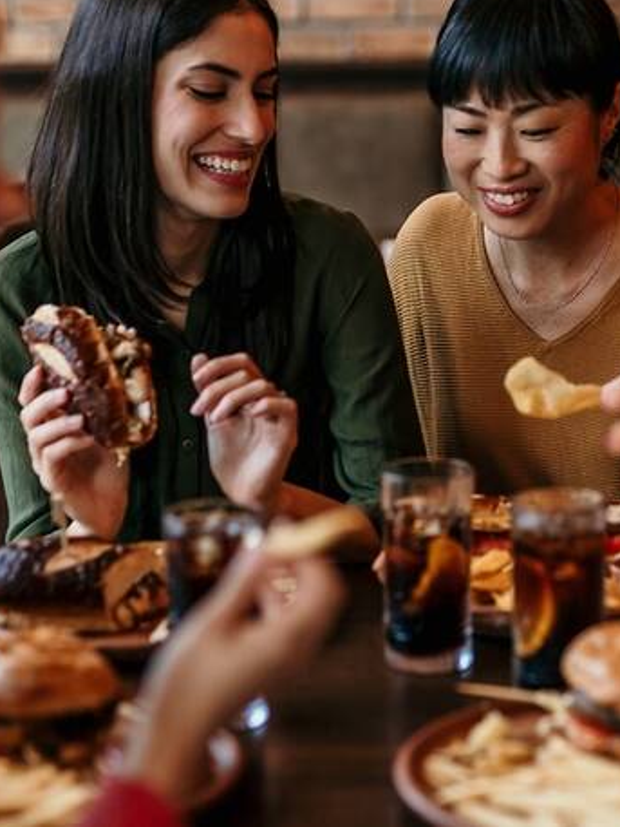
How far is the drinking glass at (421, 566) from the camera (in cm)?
146.7
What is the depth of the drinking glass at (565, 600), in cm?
139.9
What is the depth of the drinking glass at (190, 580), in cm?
136.2
